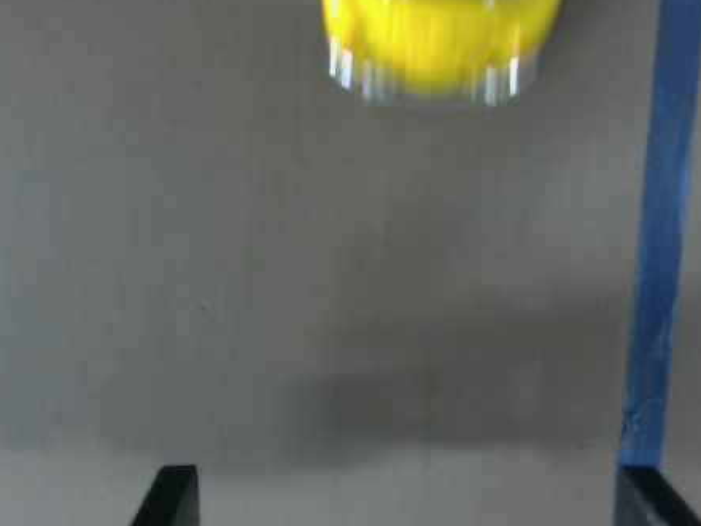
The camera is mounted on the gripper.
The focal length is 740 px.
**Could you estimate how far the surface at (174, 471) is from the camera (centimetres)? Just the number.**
14.5

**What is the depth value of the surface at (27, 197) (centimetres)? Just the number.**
16.4

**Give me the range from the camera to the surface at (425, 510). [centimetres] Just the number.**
18.0

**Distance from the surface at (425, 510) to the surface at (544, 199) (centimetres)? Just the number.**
7.9

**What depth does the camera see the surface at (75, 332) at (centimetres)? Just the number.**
17.0

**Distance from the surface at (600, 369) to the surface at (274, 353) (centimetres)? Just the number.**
7.6

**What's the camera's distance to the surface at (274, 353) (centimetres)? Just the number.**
17.2

